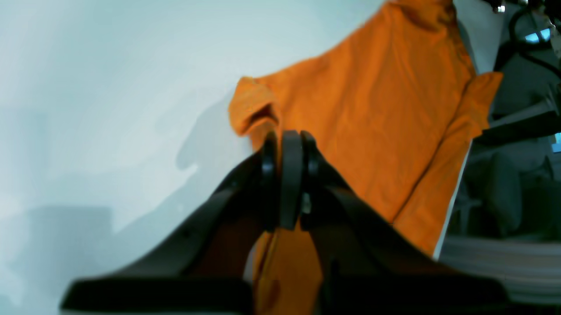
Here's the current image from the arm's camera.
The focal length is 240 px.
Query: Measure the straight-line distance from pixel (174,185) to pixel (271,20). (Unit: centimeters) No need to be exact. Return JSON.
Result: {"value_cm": 16}
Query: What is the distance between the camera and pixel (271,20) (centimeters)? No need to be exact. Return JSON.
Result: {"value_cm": 20}
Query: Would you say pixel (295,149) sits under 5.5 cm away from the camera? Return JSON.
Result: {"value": false}
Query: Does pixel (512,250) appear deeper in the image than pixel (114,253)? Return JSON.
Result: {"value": true}
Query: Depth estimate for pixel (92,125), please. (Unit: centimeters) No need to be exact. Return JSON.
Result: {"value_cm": 13}
